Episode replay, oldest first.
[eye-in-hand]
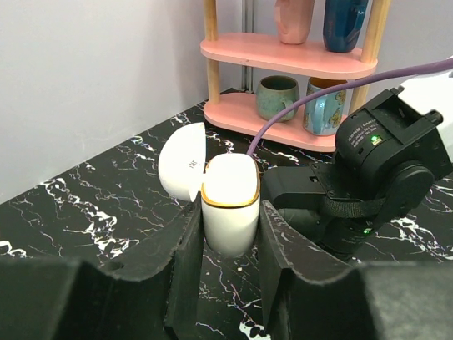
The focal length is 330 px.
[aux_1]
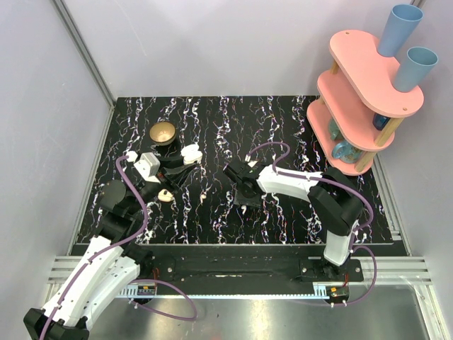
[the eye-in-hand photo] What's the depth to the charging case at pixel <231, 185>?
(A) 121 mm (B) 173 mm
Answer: A
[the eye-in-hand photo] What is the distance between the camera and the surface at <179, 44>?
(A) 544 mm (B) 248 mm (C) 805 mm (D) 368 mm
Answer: C
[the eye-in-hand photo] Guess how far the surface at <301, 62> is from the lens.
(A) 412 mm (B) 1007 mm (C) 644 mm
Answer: C
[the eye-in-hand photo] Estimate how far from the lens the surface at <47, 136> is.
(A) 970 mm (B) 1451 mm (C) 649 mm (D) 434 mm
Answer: C
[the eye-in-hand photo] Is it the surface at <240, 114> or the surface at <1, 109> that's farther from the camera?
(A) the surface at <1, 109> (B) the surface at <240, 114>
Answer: B
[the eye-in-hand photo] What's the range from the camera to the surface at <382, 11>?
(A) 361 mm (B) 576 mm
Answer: B
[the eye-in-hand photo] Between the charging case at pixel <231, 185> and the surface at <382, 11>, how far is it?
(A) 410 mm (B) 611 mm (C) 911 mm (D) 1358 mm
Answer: B
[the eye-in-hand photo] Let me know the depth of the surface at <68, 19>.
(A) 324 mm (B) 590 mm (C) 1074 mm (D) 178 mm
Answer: B
